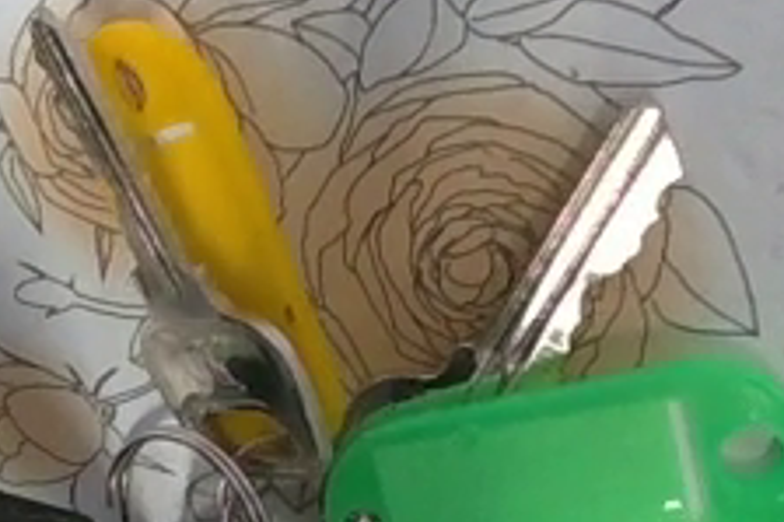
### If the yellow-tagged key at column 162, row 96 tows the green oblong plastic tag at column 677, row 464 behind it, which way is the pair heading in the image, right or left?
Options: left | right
left

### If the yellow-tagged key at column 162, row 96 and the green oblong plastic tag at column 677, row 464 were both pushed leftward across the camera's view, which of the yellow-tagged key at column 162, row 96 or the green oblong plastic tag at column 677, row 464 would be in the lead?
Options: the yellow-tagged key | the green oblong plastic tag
the yellow-tagged key

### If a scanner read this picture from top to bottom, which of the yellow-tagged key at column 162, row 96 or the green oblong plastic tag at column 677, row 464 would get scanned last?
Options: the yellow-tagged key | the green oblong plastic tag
the green oblong plastic tag

